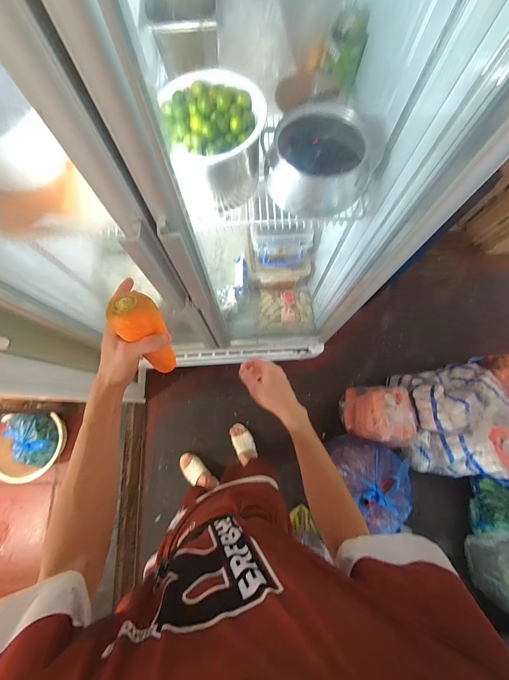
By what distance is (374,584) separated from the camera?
0.936 ft

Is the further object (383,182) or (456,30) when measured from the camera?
(383,182)

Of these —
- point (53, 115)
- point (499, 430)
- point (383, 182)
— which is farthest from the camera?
point (499, 430)

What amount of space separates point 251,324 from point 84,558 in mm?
883

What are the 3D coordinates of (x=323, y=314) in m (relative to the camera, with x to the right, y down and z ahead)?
(0.257, -0.097, 0.992)

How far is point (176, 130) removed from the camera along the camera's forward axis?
461 millimetres

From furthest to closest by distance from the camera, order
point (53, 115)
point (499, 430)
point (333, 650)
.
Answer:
point (499, 430) → point (53, 115) → point (333, 650)

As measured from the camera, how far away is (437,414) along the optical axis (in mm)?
1211

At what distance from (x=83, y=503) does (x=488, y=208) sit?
241.7 cm

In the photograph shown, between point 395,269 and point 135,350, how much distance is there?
524mm

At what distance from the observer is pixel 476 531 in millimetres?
1293

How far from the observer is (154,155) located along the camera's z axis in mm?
296

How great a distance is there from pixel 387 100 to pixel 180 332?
102.6 cm

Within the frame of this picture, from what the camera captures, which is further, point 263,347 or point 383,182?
point 263,347

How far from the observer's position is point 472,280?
1.627 m

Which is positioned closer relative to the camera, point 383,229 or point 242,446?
point 383,229

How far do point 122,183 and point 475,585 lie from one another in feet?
6.767

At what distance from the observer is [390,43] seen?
62.9 cm

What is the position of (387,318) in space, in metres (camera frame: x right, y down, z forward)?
(0.838, -0.138, 1.668)

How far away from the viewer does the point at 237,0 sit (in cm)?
55.8

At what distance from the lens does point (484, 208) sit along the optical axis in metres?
1.705

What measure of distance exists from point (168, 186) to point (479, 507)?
1847 mm

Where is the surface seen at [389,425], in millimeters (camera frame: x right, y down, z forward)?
(620, 394, 1216)
